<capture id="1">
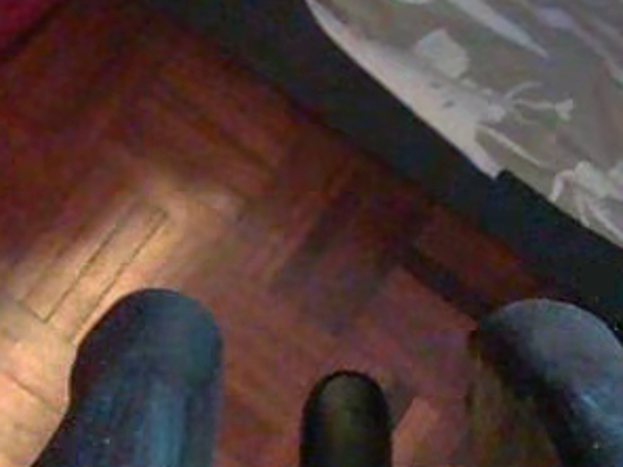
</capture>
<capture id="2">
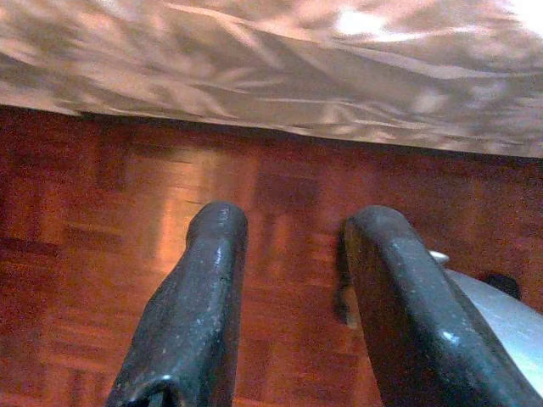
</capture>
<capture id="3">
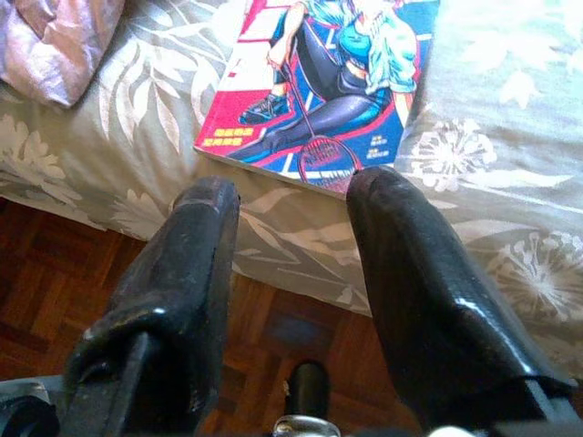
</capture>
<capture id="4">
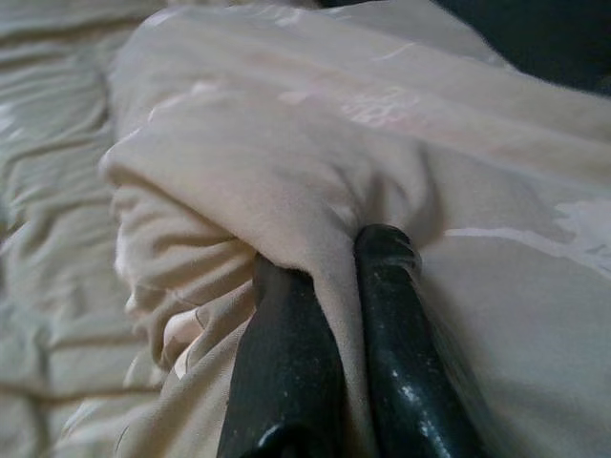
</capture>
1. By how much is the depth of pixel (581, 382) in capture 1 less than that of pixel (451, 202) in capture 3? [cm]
18.9 centimetres
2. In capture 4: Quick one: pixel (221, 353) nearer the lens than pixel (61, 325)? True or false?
True
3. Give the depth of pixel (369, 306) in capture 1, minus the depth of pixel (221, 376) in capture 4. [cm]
59.7 centimetres
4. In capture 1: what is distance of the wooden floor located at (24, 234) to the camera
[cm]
66.8 centimetres
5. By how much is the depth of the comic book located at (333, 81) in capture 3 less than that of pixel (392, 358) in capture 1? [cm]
40.2 centimetres
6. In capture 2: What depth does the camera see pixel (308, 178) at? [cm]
66.8 centimetres
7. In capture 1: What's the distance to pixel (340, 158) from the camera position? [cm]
69.9 centimetres
